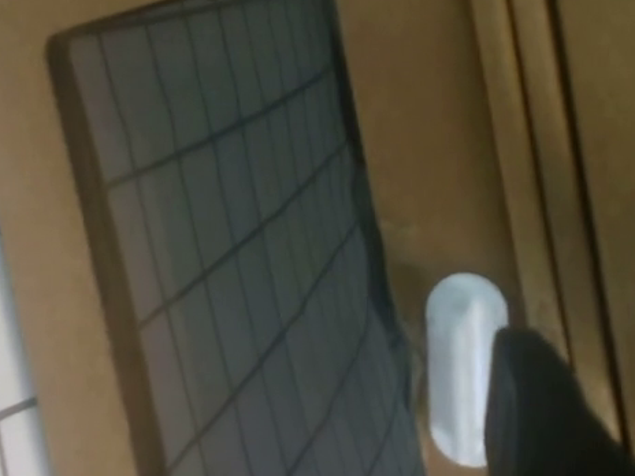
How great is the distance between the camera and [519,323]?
5.91 inches

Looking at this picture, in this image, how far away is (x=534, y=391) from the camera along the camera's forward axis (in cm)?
8.9

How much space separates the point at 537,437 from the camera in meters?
0.077

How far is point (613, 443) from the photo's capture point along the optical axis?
7.7 cm

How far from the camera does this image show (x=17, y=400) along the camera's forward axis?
0.745 ft
